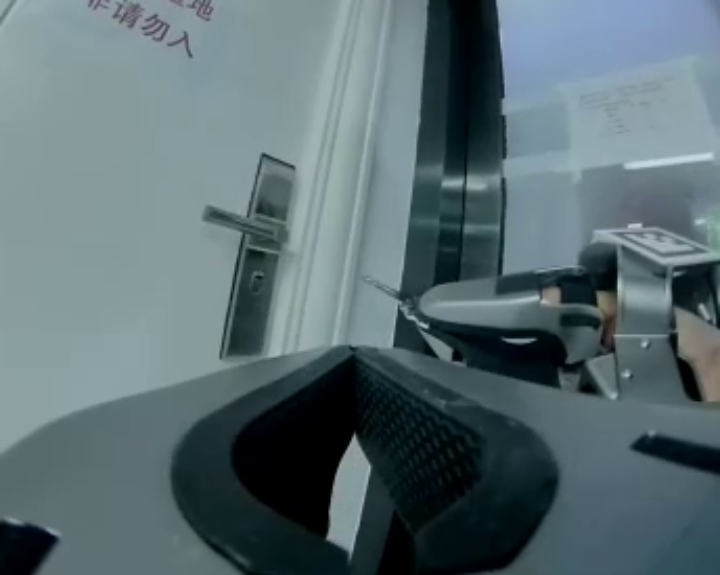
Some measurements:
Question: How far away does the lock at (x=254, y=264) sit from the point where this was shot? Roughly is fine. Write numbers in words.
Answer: Forty-seven centimetres.

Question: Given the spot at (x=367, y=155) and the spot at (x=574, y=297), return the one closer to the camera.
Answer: The spot at (x=574, y=297).

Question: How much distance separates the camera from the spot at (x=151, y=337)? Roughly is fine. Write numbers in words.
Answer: Thirty-eight centimetres.

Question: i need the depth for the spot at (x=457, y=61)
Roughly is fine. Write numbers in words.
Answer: Seventy-five centimetres.

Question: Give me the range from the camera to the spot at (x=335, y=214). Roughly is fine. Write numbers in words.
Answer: Fifty-four centimetres.

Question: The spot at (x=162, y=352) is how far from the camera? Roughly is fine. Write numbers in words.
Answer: Thirty-nine centimetres.

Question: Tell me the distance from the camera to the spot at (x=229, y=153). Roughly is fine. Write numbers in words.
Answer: Forty-two centimetres.

